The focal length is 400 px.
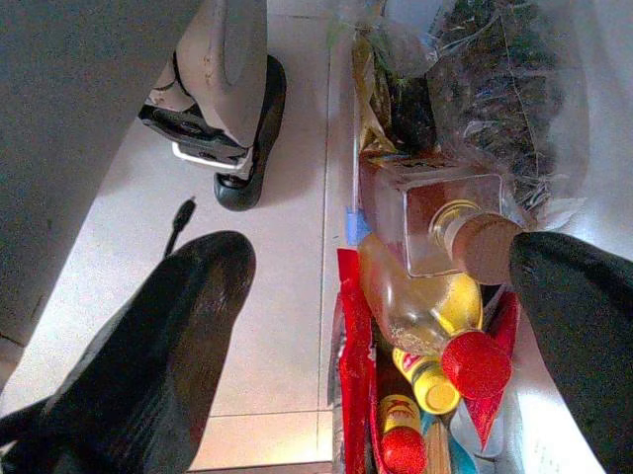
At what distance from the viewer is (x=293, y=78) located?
0.576 meters

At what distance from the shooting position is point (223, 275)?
0.079 meters

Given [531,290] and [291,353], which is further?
[291,353]

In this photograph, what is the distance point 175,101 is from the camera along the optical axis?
8.63 inches

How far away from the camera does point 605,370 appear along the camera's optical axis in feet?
0.229

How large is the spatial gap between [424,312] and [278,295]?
1.457 feet

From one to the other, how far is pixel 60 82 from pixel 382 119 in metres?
0.263

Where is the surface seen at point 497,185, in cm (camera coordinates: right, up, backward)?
(8.7, 2.3, -19.3)

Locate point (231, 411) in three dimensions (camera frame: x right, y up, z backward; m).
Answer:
(-0.150, -0.317, -0.708)

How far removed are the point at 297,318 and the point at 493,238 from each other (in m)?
0.548

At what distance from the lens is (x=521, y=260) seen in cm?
9.5

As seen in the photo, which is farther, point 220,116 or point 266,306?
point 266,306

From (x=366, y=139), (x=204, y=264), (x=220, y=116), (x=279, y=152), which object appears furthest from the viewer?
(x=279, y=152)

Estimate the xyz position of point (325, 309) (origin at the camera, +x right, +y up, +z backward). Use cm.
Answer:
(1.5, -12.9, -67.1)

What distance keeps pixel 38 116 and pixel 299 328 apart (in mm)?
614

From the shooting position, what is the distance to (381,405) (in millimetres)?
308

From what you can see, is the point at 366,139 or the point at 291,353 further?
the point at 291,353

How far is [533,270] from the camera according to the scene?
3.53 inches

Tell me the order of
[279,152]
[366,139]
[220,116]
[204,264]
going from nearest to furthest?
[204,264], [220,116], [366,139], [279,152]

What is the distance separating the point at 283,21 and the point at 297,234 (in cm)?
30.7

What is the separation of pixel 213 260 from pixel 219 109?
17.0cm

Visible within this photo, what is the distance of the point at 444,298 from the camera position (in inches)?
9.05

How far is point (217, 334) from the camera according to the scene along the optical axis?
0.256 feet
